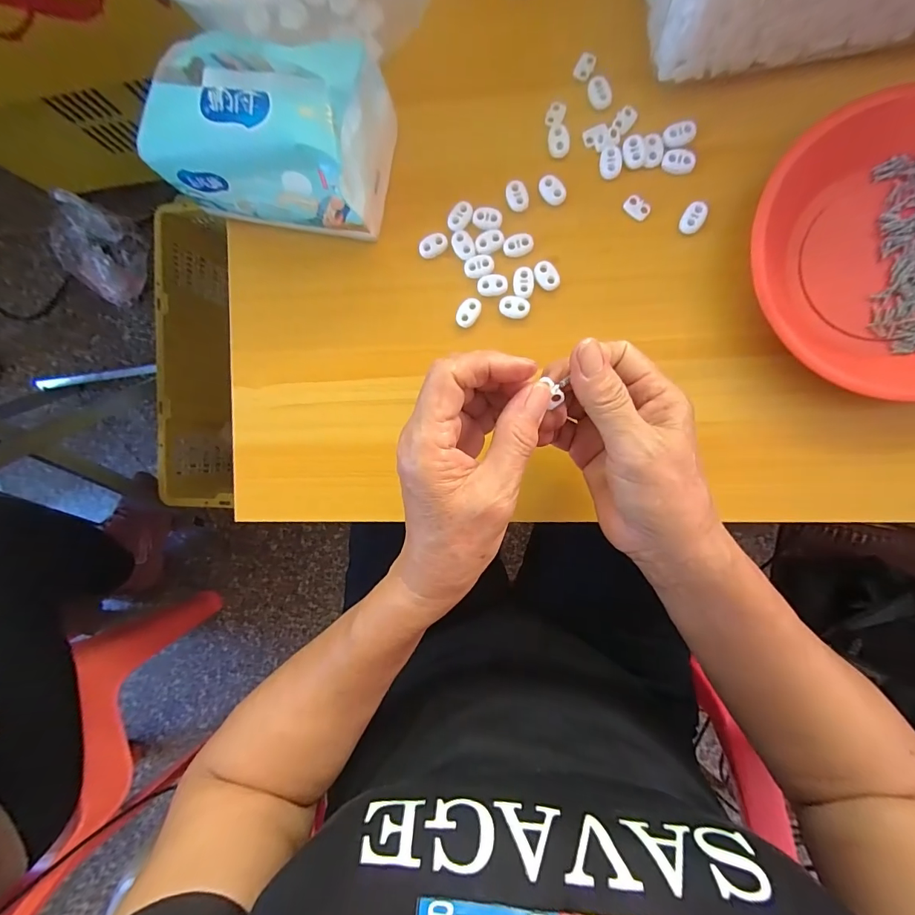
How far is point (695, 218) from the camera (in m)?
0.297
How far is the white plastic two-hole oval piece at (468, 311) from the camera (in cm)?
31.8
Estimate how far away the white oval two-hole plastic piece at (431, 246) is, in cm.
31.8
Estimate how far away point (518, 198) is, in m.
0.308
